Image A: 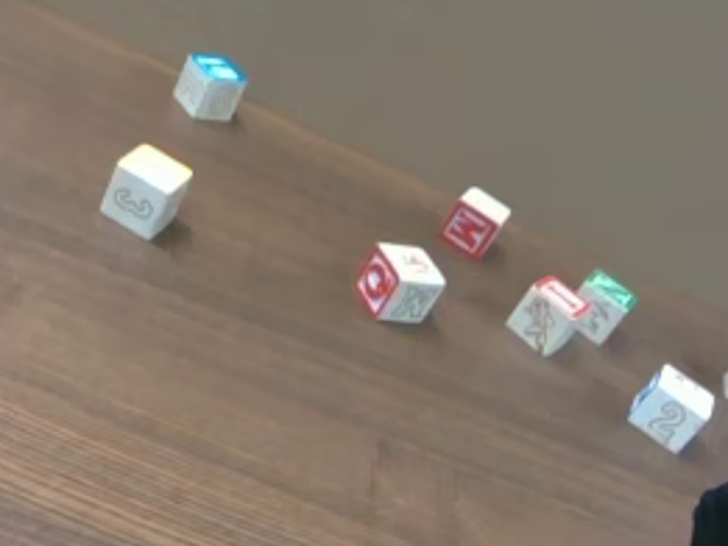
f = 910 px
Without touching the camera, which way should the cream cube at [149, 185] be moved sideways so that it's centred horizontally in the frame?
right
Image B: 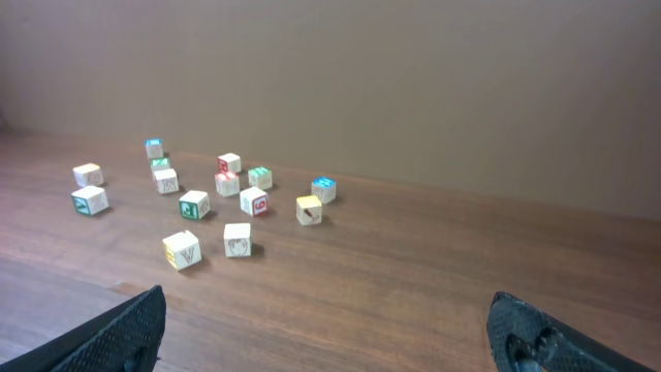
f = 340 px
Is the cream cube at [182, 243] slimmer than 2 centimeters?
no
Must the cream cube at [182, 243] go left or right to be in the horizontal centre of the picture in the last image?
right
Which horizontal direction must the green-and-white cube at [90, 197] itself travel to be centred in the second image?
right
